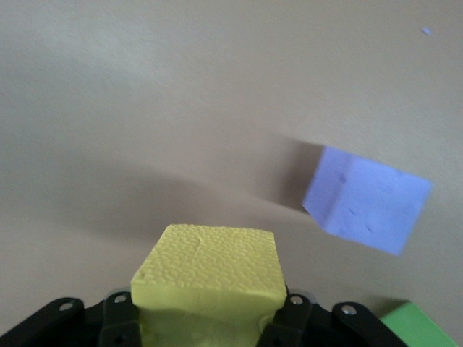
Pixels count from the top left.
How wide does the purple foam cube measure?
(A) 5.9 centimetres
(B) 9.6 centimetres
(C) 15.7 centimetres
(A) 5.9 centimetres
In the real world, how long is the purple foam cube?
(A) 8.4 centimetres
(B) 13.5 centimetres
(A) 8.4 centimetres
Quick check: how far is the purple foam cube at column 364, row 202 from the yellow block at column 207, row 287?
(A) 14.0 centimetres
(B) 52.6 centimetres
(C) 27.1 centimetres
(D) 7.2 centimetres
(A) 14.0 centimetres
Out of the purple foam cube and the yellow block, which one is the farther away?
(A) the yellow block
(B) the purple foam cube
(B) the purple foam cube
